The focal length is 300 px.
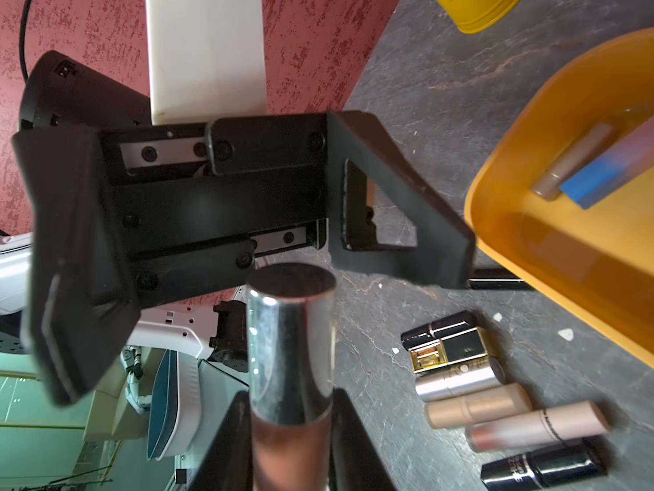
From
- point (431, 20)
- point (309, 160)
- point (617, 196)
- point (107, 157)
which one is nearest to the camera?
point (107, 157)

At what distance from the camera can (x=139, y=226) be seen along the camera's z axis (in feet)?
0.35

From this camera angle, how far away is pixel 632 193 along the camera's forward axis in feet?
0.83

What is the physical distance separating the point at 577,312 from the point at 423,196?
175mm

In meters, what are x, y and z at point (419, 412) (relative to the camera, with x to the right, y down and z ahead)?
(0.092, 0.160, 0.326)

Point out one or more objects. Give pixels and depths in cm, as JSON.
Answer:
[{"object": "pink-and-blue oblong stick", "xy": [627, 161], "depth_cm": 24.4}, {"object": "brown tube", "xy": [573, 161], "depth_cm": 27.0}, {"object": "chrome cap", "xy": [290, 347], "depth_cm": 6.8}]

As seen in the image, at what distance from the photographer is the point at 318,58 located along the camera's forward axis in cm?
62.6

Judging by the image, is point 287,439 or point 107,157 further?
point 107,157

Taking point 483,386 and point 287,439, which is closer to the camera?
point 287,439

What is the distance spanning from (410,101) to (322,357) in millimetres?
481

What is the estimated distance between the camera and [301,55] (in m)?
0.61

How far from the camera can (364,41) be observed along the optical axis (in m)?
0.65

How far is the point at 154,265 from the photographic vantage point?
0.363 ft

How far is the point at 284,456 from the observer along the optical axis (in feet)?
0.24

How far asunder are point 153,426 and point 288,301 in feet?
3.21

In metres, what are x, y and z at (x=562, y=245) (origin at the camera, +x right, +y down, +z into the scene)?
(0.192, -0.001, 0.274)

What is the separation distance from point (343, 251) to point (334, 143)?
0.04 metres

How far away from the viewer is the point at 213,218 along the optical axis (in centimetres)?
12.2
